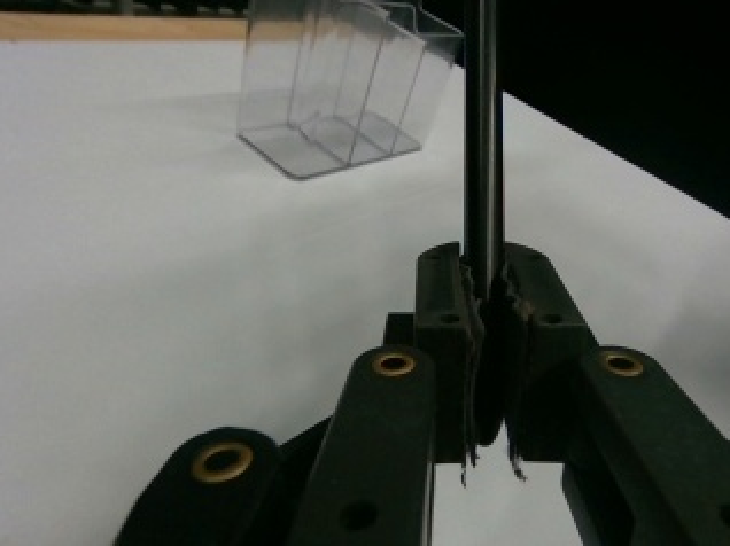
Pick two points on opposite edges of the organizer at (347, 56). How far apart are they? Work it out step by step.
True span: about 12.9 cm
Opposite edges: (244, 87), (441, 87)
Span in pixels = 441 - 244 = 197 px
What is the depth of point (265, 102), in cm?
28.6
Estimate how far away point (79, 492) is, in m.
0.14
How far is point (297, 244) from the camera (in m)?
0.25
